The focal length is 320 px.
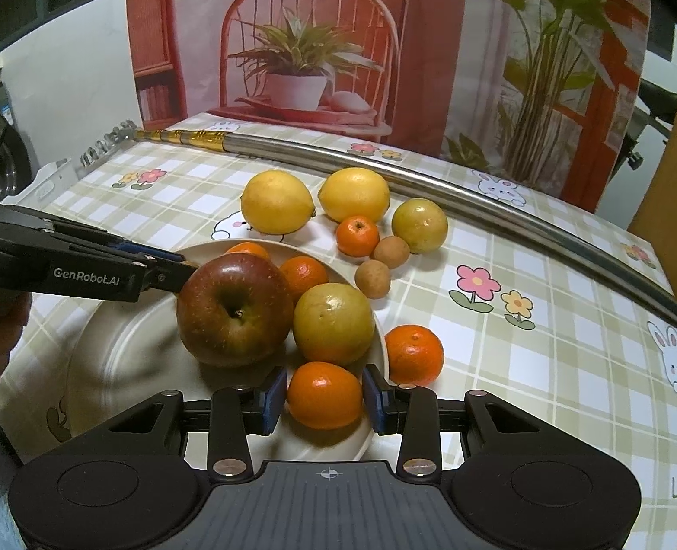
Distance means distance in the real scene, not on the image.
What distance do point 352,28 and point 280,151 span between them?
1.265 ft

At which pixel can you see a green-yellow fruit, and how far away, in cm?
(334,324), 16.7 cm

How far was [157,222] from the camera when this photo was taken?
12.20 inches

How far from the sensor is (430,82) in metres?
0.561

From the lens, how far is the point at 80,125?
0.920 m

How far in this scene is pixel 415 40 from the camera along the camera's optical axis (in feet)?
1.666

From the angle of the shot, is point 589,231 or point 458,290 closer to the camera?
point 458,290

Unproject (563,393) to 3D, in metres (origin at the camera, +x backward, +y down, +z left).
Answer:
(-0.188, 0.085, -0.171)

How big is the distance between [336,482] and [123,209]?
0.402 metres

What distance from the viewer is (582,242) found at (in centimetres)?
28.4

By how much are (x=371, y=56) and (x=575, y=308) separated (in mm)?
595

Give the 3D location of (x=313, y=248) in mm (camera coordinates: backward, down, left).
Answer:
(-289, -24, 22)

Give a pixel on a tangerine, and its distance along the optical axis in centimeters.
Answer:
(325, 395), 12.5 centimeters

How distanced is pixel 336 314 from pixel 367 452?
81mm

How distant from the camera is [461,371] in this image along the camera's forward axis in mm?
204

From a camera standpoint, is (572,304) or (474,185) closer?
(572,304)

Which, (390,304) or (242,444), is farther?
(390,304)

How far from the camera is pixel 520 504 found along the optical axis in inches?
1.54

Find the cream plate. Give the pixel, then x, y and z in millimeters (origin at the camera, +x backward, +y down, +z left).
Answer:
(103, 341), at (-180, 44, 166)

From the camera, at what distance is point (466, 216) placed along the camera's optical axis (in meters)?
0.341
